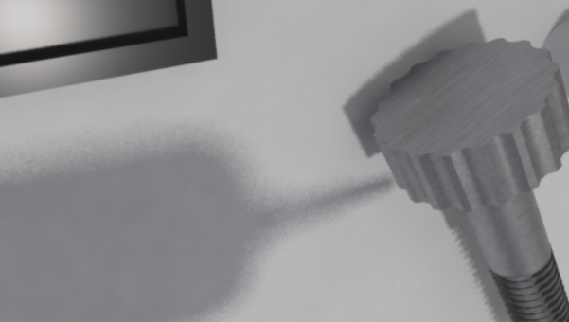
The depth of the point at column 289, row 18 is 0.170 m.
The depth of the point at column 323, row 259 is 0.204 m.
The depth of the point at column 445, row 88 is 0.176 m.
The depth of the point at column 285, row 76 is 0.175 m.
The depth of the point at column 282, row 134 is 0.181 m.
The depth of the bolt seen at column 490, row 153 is 0.153 m.
